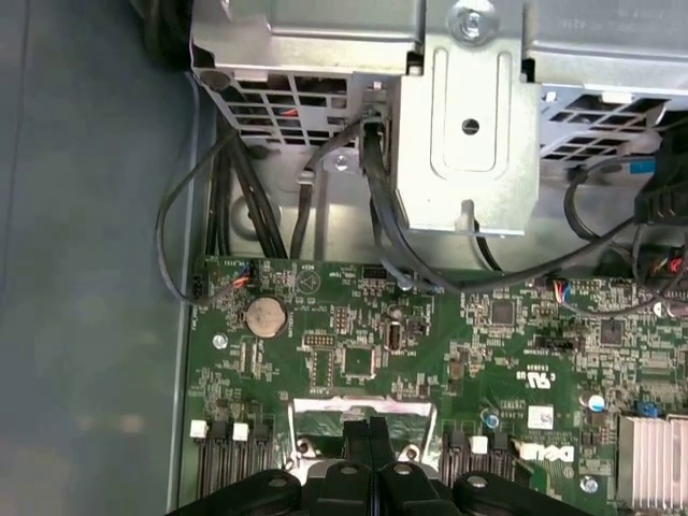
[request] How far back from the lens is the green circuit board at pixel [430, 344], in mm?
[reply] 222 mm
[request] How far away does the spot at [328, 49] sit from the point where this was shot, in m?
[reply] 0.147 m
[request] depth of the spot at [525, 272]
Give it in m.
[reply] 0.214 m
